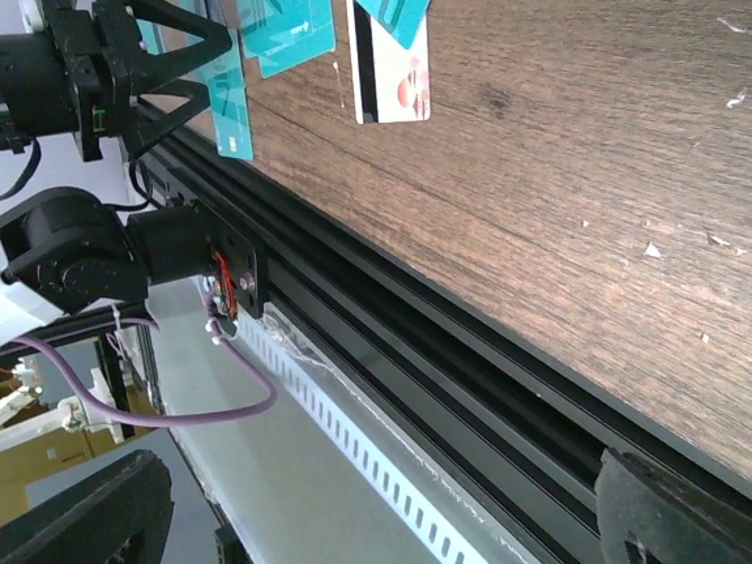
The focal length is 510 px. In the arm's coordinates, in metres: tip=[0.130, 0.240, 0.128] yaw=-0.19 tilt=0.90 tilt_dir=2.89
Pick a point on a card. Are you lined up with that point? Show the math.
Card: pixel (392, 78)
Spot straight below the gripper: (674, 319)
Gap right in the image ≈ -0.138 m
Gap up in the image ≈ 0.073 m
Image right, in the arm's axes = (cos(yaw), sin(yaw)) = (cos(-0.19), sin(-0.19)) = (0.982, -0.189)
Image up, in the arm's axes = (-sin(yaw), cos(yaw)) = (0.189, 0.982)
Move = gap right * image right + gap up * image up = -0.138 * (0.982, -0.189) + 0.073 * (0.189, 0.982) = (-0.122, 0.098) m
New position = tip + move = (0.130, 0.240) + (-0.122, 0.098) = (0.008, 0.338) m
Length of the move = sqrt((-0.122)^2 + 0.098^2) = 0.156 m
Lined up (within 0.02 m)? 0.156 >= 0.02, so no
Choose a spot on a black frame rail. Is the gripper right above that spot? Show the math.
Black frame rail: pixel (513, 424)
Spot straight below the gripper: (674, 319)
Gap right in the image ≈ -0.056 m
Gap up in the image ≈ -0.074 m
Image right, in the arm's axes = (cos(yaw), sin(yaw)) = (cos(-0.19), sin(-0.19)) = (0.982, -0.189)
Image up, in the arm's axes = (-sin(yaw), cos(yaw)) = (0.189, 0.982)
Move = gap right * image right + gap up * image up = -0.056 * (0.982, -0.189) + (-0.074) * (0.189, 0.982) = (-0.069, -0.062) m
New position = tip + move = (0.130, 0.240) + (-0.069, -0.062) = (0.061, 0.178) m
Length of the move = sqrt((-0.069)^2 + (-0.062)^2) = 0.093 m
Lined up (within 0.02 m)? 0.093 >= 0.02, so no
